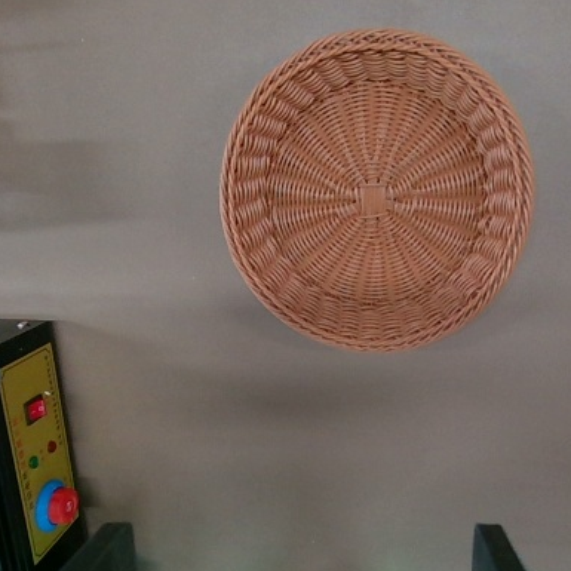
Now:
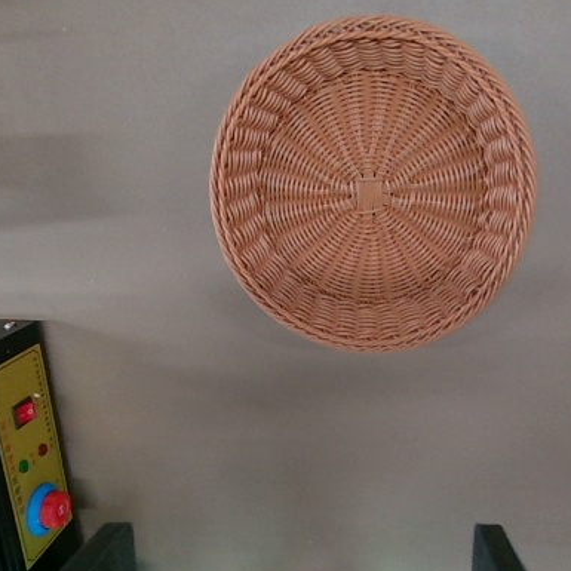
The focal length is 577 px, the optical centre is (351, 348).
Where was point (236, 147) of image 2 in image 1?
[245, 153]
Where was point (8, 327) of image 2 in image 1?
[21, 326]
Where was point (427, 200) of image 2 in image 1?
[429, 206]
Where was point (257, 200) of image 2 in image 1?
[264, 205]
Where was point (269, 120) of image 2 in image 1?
[277, 128]
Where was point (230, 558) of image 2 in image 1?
[233, 557]
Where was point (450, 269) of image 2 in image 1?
[450, 272]
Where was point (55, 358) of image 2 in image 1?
[65, 357]
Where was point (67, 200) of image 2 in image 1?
[81, 204]
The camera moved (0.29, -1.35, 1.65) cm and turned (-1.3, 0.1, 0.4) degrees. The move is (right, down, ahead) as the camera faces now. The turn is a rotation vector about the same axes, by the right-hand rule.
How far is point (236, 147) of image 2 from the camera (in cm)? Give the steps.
Same point in image 1: (245, 153)
Lens distortion: small
Without the rotation = (245, 153) rotated by (1.3, -0.1, -0.4) degrees = (242, 139)
Disparity in y = 139 − 147 = -8 px, too small to triangulate
Depth by eye ≈ 52.2 cm
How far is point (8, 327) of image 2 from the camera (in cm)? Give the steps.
Same point in image 1: (21, 326)
Lens distortion: small
Without the rotation = (21, 326) rotated by (1.3, -0.1, -0.4) degrees = (19, 315)
Disparity in y = 315 − 327 = -12 px
Pixels from centre = 315 − 348 = -33 px
Depth = (focal length × move down − pixels from centre × move ahead) ÷ disparity = (577 × (-1.35) − (-33) × 1.65) ÷ (-12) = (-778.95 − (-54.45)) ÷ (-12) = -724.5 ÷ (-12) = 60.4 cm
